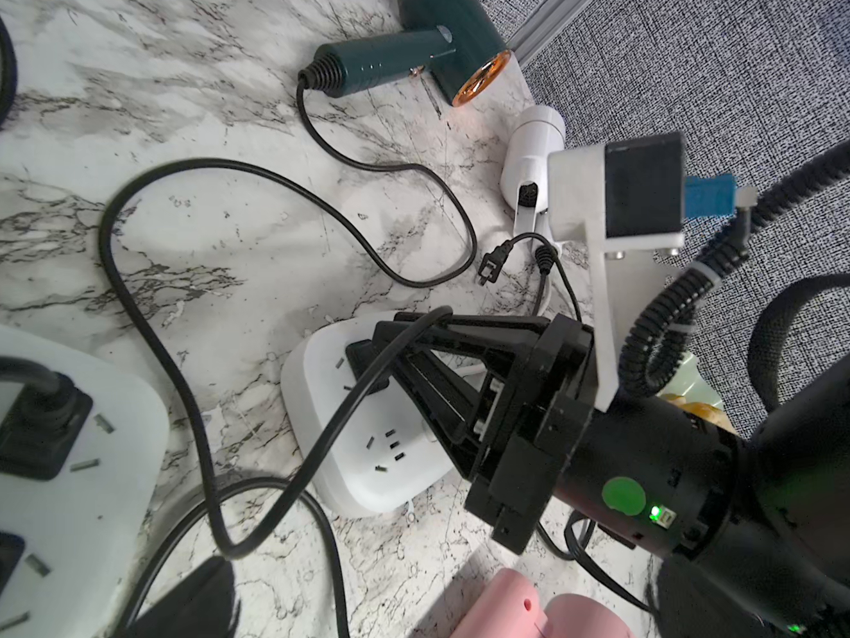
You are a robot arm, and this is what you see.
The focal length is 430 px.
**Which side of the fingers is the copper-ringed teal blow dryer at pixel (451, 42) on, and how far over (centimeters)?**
Right by 1.5 centimetres

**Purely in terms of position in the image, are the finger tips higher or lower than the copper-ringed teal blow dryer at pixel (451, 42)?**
Lower

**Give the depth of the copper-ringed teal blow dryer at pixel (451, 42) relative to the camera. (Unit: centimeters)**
41.0 centimetres

